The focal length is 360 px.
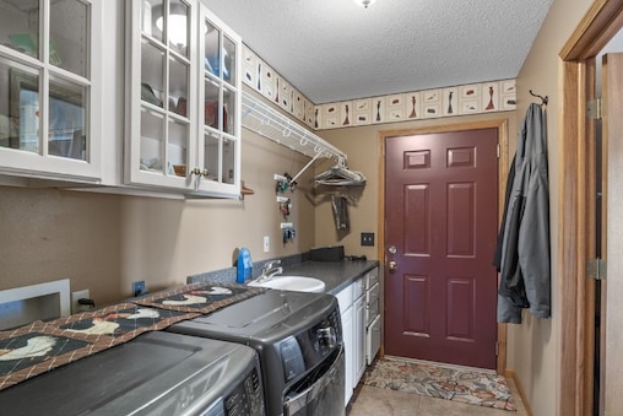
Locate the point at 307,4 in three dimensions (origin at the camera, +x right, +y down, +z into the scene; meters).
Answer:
(-0.03, -1.06, 1.95)

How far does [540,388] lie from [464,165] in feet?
5.75

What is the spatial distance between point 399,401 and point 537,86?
2211 millimetres

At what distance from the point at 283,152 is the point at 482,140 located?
5.43 feet

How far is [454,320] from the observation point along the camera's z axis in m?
3.15

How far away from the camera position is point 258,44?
7.82 feet

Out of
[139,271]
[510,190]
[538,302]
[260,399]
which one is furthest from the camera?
[510,190]

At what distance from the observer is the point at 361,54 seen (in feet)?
8.39

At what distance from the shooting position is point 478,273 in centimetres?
312

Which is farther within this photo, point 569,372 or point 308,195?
point 308,195

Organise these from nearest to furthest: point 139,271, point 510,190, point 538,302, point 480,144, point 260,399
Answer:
1. point 260,399
2. point 139,271
3. point 538,302
4. point 510,190
5. point 480,144

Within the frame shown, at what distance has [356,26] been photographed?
86.4 inches

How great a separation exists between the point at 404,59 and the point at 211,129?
5.71ft

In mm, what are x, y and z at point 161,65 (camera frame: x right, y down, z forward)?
(-532, -498, 1254)

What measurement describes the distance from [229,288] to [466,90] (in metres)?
2.69

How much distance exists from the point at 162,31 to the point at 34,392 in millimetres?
1153

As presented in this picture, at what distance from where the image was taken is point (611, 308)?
5.54 feet

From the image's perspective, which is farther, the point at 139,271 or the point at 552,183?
the point at 552,183

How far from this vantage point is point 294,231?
308 cm

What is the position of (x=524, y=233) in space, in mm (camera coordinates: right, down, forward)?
(1134, 145, 2037)

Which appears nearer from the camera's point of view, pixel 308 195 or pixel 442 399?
pixel 442 399

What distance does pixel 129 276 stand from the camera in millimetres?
1449

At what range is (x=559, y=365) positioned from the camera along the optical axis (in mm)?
1770
